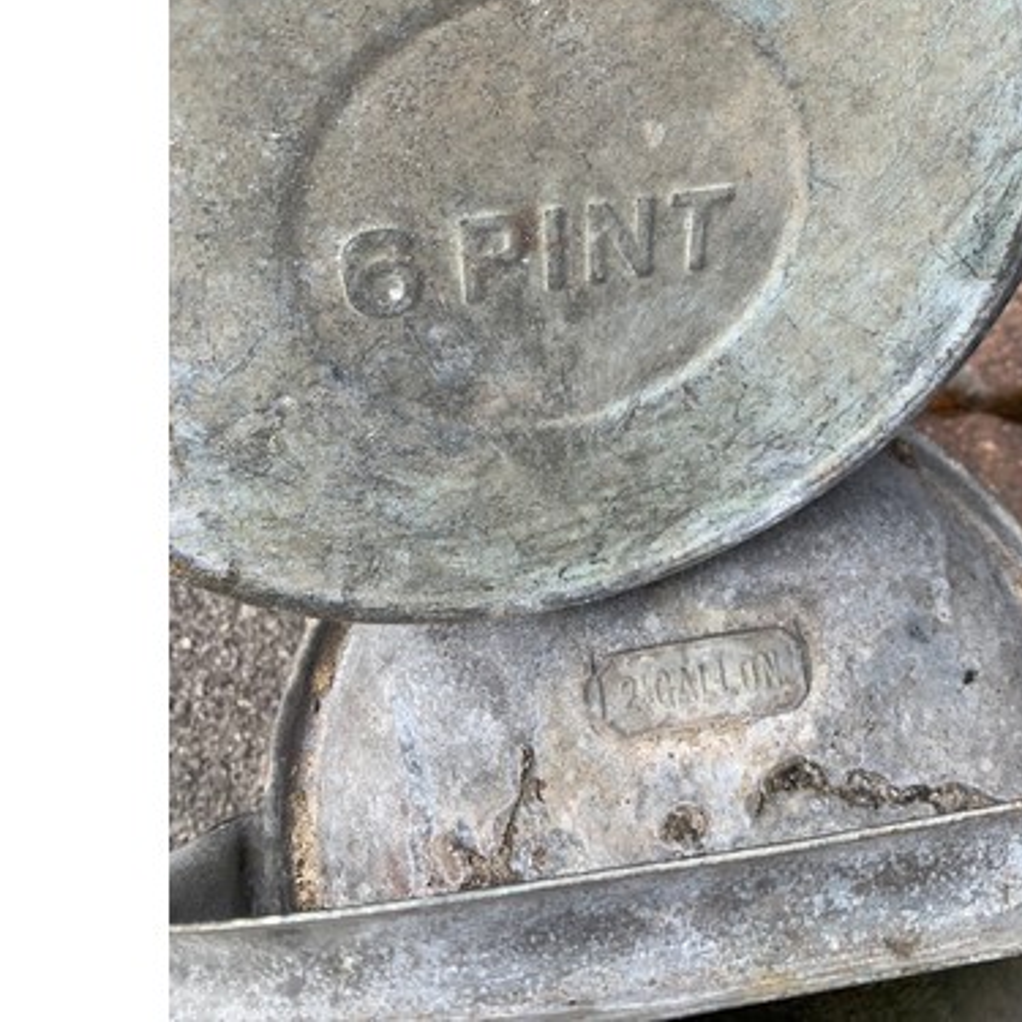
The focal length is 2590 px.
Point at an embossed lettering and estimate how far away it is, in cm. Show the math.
Location: (546, 241)
Edge pixels: (344, 276), (734, 197)
Span in the image = √((734 − 344)² + (276 − 197)²) = 398 px
Physical span ≈ 7.5 cm
Distance = focal length × physical span / span in the image = 2590 × 7.5 / 398 = 48.8 cm
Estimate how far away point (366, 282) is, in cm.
48.3
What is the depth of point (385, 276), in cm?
48.4
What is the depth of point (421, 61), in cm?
45.9
